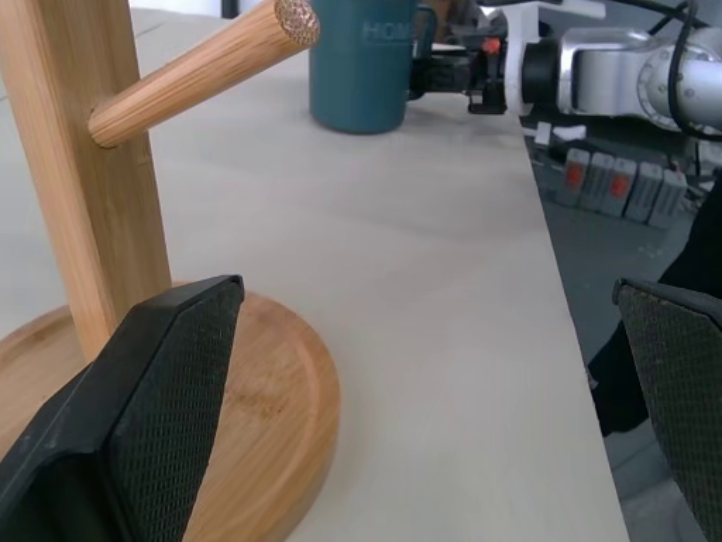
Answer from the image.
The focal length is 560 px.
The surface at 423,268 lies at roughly 30.0 cm from the camera.
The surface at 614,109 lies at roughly 38.5 cm from the camera.
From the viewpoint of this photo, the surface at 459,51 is 45.1 cm away.
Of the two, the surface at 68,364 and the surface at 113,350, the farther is the surface at 68,364.
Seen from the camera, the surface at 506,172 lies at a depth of 40.7 cm.
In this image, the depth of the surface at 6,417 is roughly 19.0 cm.
